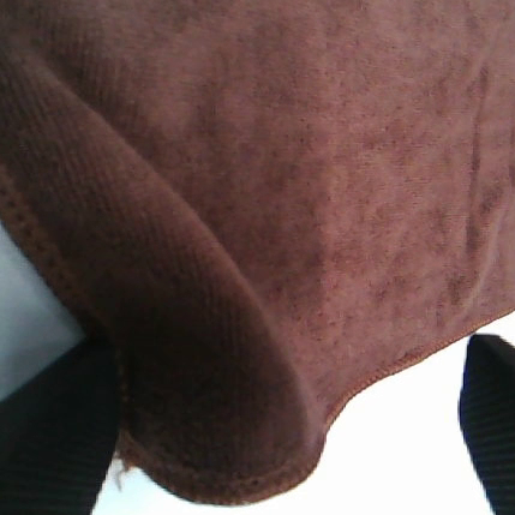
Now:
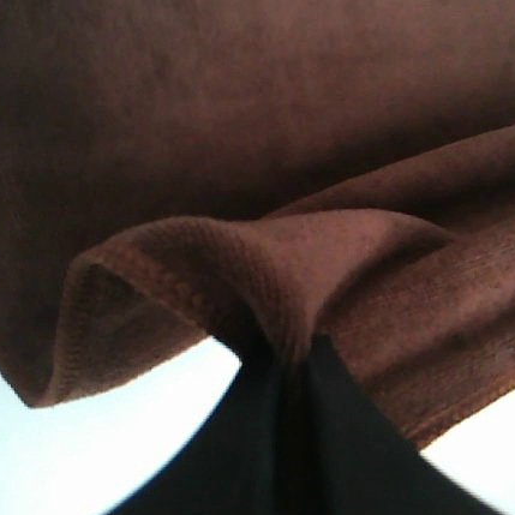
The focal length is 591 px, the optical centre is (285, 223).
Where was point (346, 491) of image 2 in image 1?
on the gripper
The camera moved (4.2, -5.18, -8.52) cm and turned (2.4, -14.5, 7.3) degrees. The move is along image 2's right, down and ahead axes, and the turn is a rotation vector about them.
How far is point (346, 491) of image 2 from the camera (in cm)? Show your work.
In image 1: it moves with the camera, so can't triangulate
Depth by eye: about 6.7 cm
